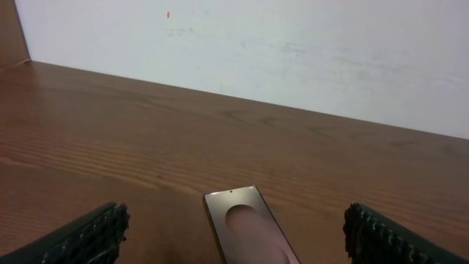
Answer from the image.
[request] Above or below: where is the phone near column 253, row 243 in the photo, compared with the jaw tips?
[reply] Below
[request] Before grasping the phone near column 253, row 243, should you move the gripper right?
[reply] Yep
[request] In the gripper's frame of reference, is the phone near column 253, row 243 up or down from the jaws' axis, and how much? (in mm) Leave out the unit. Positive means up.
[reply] -159
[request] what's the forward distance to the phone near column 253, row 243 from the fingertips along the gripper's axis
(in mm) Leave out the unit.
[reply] 116
